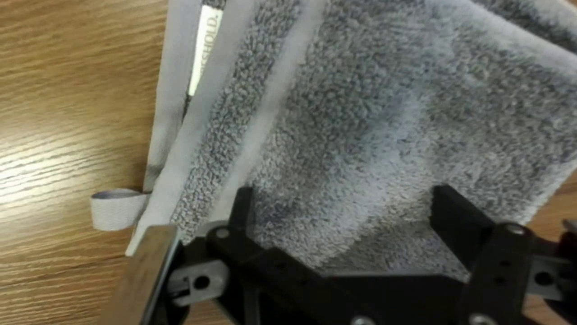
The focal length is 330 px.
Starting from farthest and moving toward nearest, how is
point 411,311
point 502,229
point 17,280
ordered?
point 17,280 → point 502,229 → point 411,311

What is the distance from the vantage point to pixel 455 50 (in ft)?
0.511

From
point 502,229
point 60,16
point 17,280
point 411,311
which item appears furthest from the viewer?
point 17,280

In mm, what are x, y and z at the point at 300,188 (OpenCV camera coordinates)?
(6, 13, 184)

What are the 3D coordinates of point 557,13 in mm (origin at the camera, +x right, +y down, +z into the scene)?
(121, -68, 149)

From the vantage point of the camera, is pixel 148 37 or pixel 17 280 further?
pixel 17 280

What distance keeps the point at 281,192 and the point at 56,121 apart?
0.134 meters

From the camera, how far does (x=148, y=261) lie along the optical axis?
0.329 feet

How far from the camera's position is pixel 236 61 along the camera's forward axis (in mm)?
162

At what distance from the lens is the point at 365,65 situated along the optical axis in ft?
0.522

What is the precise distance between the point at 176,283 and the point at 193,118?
0.100 metres

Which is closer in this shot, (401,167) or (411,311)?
(411,311)

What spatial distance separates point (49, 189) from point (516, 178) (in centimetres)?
26.9

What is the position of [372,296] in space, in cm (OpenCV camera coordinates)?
(2.2, 3.6, 8.9)

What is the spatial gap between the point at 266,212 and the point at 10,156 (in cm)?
15.5

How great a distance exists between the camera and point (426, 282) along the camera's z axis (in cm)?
9.4

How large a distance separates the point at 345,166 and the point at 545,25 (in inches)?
4.41

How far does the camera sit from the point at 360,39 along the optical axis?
15.5cm

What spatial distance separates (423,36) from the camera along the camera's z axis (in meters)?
0.153

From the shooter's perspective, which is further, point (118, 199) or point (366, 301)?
point (118, 199)

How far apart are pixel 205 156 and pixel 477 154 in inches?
5.73

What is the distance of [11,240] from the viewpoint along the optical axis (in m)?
0.216

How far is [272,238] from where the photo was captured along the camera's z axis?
0.195 metres
